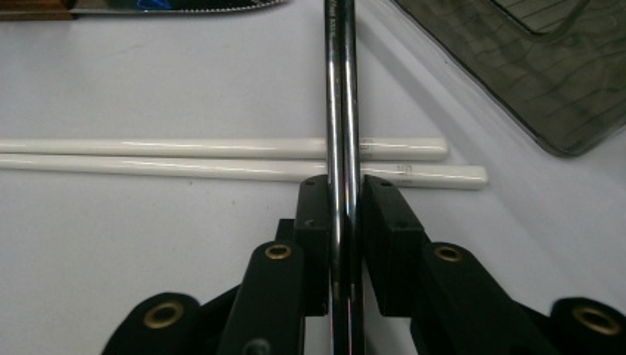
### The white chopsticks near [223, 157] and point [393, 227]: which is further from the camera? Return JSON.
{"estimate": "white chopsticks near [223, 157]"}

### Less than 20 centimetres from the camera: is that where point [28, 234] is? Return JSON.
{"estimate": true}

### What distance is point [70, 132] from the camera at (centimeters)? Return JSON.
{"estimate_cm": 13.0}

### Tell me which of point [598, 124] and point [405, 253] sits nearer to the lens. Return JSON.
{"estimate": "point [405, 253]"}

